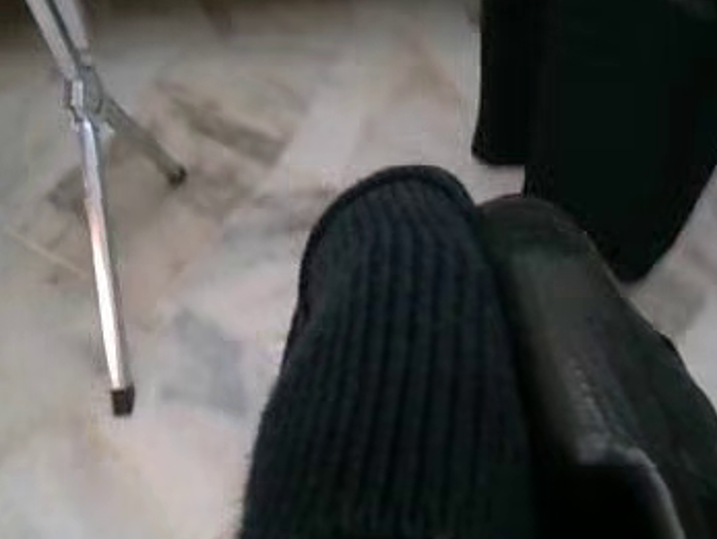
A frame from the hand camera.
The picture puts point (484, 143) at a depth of 114.1 cm.
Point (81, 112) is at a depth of 94.7 cm.
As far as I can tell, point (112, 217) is 127.9 cm from the camera.
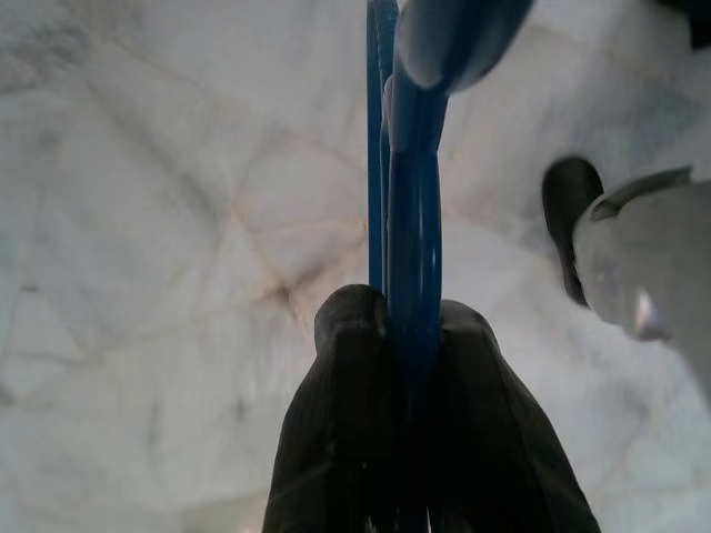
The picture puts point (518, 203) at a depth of 60.1 cm.
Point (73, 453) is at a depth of 86.0 cm.
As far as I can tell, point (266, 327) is 71.9 cm from the camera.
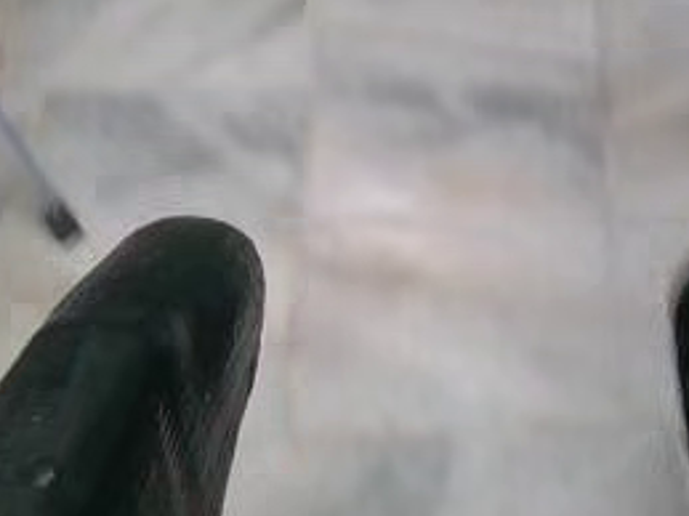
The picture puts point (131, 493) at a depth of 6.9 cm.
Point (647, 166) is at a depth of 98.6 cm.
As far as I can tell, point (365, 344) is 92.5 cm from the camera.
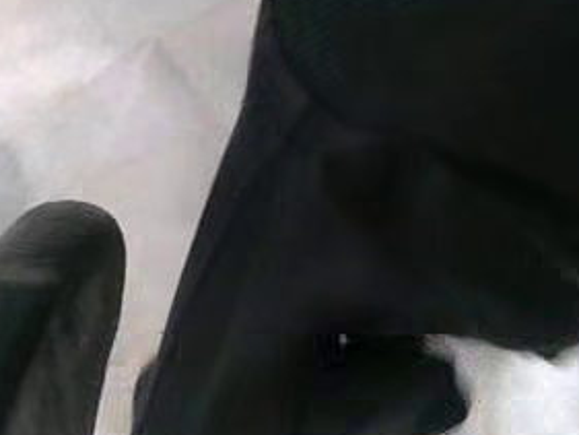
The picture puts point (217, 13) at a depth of 85.5 cm.
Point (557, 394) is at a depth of 76.7 cm.
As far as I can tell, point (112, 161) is 81.8 cm from the camera.
